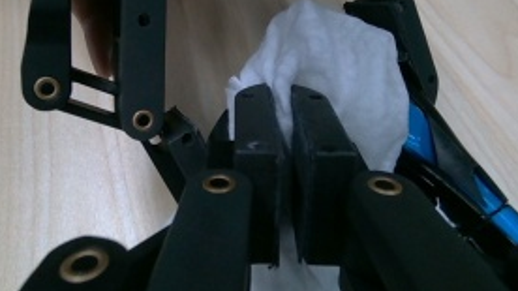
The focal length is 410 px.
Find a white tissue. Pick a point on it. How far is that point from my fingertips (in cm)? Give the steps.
Where the fingertips would meet: at (268, 112), depth ≈ 11.2 cm
White tissue: at (323, 53), depth ≈ 9.6 cm
Forward = object depth − fingertip depth = 9.6 − 11.2 = -1.6 cm
Right of the fingertips ≈ 1.2 cm
Down from the fingertips ≈ -1.5 cm
Straight-line distance = √(forward² + right² + down²) = √((-1.6)² + 1.2² + (-1.5)²) = 2.5 cm
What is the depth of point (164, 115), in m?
0.102
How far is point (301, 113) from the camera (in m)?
0.084
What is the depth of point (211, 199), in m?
0.063
